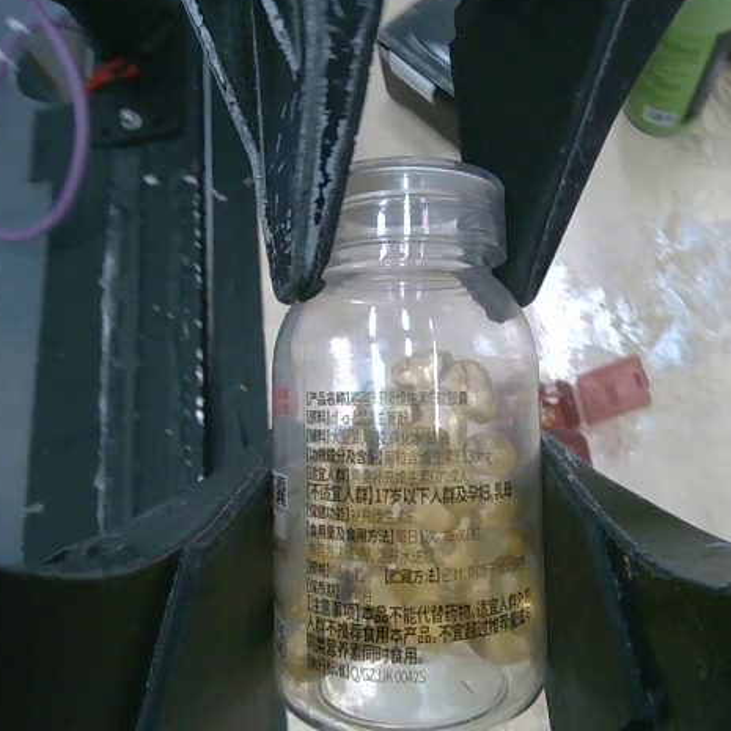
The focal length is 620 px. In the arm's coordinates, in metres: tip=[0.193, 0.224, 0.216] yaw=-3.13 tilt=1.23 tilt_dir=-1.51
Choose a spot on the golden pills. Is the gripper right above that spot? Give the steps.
Golden pills: pixel (486, 466)
Spot straight below the gripper: (410, 437)
Gap right in the image ≈ 0.019 m
Gap up in the image ≈ -0.016 m
Image right, in the arm's axes = (cos(yaw), sin(yaw)) = (cos(-3.13), sin(-3.13)) = (-1.000, -0.012)
Image up, in the arm's axes = (-sin(yaw), cos(yaw)) = (0.012, -1.000)
Move = gap right · image right + gap up · image up = 0.019 · (-1.000, -0.012) + (-0.016) · (0.012, -1.000) = (-0.019, 0.016) m
Target = tip + move = (0.193, 0.224) + (-0.019, 0.016) = (0.174, 0.240) m
Distance to move = √((-0.019)² + 0.016²) = 0.025 m
Lined up (within 0.02 m)? 0.025 ≥ 0.02, so no
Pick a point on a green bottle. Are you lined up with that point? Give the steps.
Green bottle: pixel (695, 57)
Spot straight below the gripper: (410, 437)
Gap right in the image ≈ 0.138 m
Gap up in the image ≈ 0.237 m
Image right, in the arm's axes = (cos(yaw), sin(yaw)) = (cos(-3.13), sin(-3.13)) = (-1.000, -0.012)
Image up, in the arm's axes = (-sin(yaw), cos(yaw)) = (0.012, -1.000)
Move = gap right · image right + gap up · image up = 0.138 · (-1.000, -0.012) + 0.237 · (0.012, -1.000) = (-0.135, -0.239) m
Target = tip + move = (0.193, 0.224) + (-0.135, -0.239) = (0.058, -0.015) m
Distance to move = √((-0.135)² + (-0.239)²) = 0.274 m
Lined up (within 0.02 m)? 0.274 ≥ 0.02, so no
